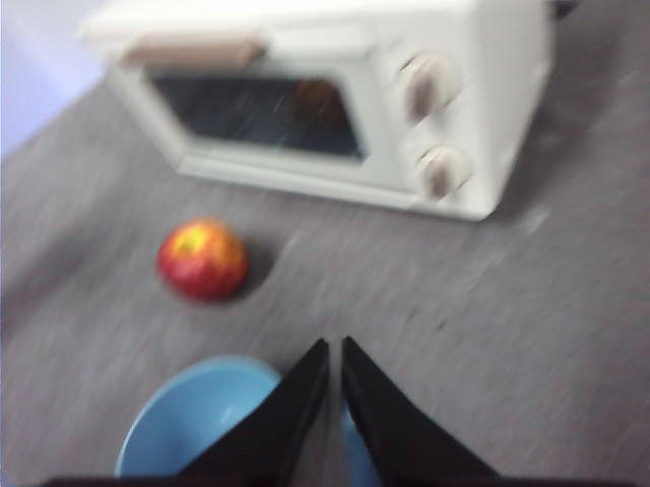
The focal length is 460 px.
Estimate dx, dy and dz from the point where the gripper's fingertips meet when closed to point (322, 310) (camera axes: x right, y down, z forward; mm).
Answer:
(-10, 29, 264)

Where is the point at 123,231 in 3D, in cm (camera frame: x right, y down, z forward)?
(-24.3, -1.2, 53.3)

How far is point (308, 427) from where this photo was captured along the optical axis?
8.4 centimetres

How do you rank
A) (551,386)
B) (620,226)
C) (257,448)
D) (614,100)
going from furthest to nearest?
(614,100) → (620,226) → (551,386) → (257,448)

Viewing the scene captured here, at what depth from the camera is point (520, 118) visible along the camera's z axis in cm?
37.7

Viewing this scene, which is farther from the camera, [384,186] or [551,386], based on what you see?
[384,186]

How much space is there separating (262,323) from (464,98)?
0.242 meters

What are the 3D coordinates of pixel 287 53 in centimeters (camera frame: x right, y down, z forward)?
(-3.2, -13.4, 32.6)

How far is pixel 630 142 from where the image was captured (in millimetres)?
407

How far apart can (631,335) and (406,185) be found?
0.191 m

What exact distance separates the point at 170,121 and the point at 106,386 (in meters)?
0.266

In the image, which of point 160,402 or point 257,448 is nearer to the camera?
point 257,448

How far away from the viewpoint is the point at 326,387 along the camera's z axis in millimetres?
112

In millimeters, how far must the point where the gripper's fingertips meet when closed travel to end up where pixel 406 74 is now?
218

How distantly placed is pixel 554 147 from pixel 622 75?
12.4cm

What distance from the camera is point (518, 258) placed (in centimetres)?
36.6

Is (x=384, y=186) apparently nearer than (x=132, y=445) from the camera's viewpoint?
No

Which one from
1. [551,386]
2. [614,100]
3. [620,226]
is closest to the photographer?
[551,386]

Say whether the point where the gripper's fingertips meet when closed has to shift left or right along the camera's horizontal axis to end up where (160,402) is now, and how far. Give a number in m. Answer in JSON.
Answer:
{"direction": "left", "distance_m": 0.119}

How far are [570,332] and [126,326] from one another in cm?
38.0

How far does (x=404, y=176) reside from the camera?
1.231 feet

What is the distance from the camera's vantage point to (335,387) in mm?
341

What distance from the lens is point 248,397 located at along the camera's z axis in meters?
0.329

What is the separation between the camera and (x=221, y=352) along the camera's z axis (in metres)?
0.389

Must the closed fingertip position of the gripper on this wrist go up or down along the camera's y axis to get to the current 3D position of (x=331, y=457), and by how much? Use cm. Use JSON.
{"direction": "down", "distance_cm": 11.6}

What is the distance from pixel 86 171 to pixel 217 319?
14.68 inches

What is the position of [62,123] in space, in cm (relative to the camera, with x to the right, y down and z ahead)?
(-45.8, -20.2, 77.9)
